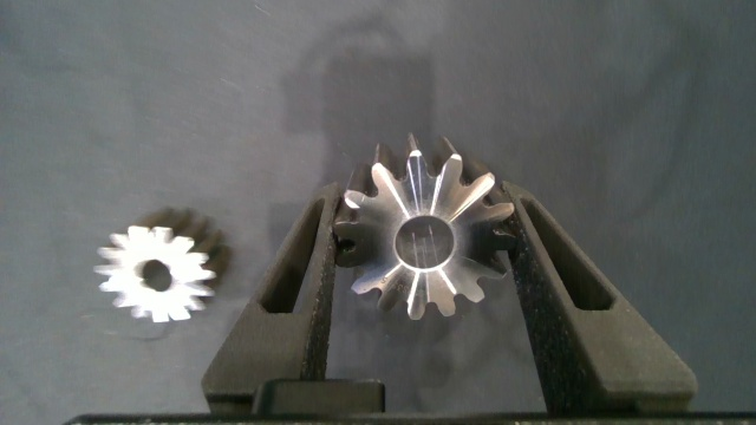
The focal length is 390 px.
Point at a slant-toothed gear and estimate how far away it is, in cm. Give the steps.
Pixel: (421, 234)
Edges: (344, 198), (494, 252)
Size in the image = √((494 - 344)² + (252 - 198)²) = 159 px
True size ≈ 4.3 cm
Distance from the camera = focal length · true size / size in the image = 390 · 4.3 / 159 = 10.5 cm
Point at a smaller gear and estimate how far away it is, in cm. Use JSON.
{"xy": [167, 257], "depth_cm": 14.7}
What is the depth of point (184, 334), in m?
0.186
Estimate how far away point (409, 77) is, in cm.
15.6
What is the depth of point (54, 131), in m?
0.156
